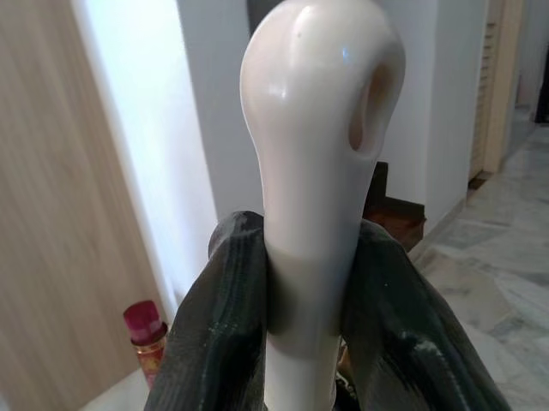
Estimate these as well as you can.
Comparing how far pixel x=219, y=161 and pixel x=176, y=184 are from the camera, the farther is pixel x=176, y=184.
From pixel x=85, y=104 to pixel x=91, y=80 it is six centimetres.
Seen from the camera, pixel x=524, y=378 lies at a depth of ninety-seven centimetres.
